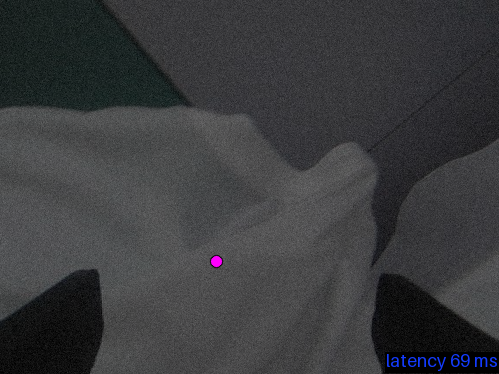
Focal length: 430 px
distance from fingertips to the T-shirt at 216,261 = 13 cm
